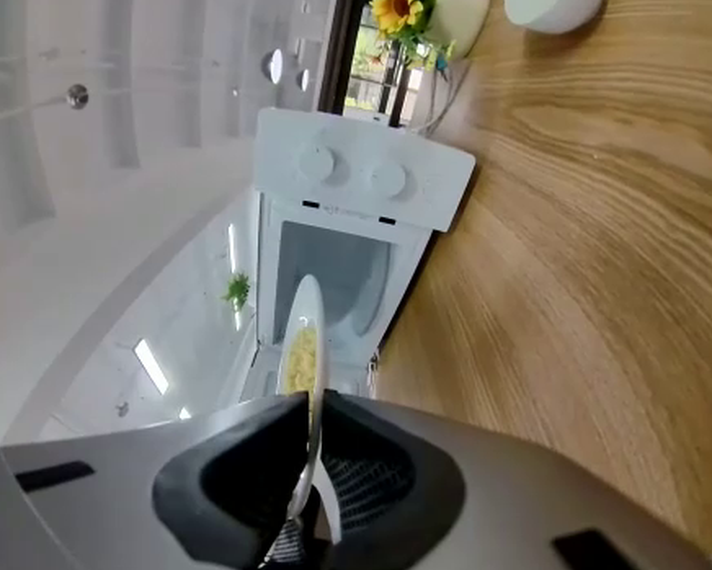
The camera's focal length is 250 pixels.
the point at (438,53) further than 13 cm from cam yep
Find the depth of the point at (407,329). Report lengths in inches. 16.0 in
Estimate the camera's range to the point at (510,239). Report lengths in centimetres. 20.5 cm
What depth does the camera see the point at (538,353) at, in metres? 0.157 m
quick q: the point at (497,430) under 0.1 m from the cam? nope
